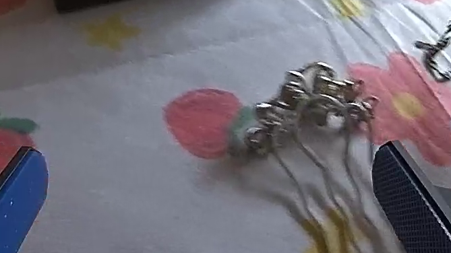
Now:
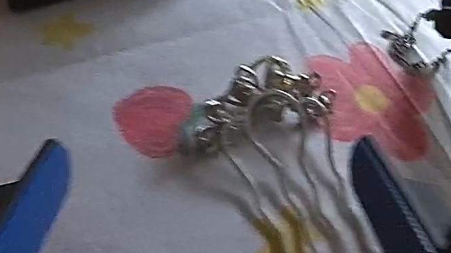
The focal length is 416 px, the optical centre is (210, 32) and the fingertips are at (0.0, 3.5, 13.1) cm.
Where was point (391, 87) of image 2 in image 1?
[426, 95]
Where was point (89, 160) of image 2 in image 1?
[141, 160]
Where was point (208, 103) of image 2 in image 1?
[259, 106]
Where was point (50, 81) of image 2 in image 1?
[98, 81]
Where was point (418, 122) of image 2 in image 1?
out of view
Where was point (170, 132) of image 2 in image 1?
[221, 133]
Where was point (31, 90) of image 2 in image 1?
[78, 90]
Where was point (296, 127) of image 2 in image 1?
[340, 131]
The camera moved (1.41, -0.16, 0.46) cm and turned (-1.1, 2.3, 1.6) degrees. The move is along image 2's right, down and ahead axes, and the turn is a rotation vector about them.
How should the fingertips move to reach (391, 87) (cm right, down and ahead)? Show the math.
Match in image 1: (426, 95)
Lens distortion: too large to triangulate
Depth by eye ≈ 19.0 cm
Right of the camera ≈ 8.9 cm
Down from the camera ≈ 2.7 cm
From the fingertips = (right, down, depth) − fingertips = (8.9, 2.7, 19.0) − (0.0, 3.5, 13.1) = (8.9, -0.8, 5.9) cm
If I closed now, would that point be between the fingertips? no
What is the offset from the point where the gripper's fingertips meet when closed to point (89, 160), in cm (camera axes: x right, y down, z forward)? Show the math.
Match in image 1: (141, 160)
Lens distortion: too large to triangulate
Depth by eye ≈ 14.7 cm
Right of the camera ≈ -4.6 cm
Down from the camera ≈ 4.8 cm
From the fingertips = (right, down, depth) − fingertips = (-4.6, 4.8, 14.7) − (0.0, 3.5, 13.1) = (-4.6, 1.3, 1.6) cm
If I closed now, would that point be between the fingertips? maybe
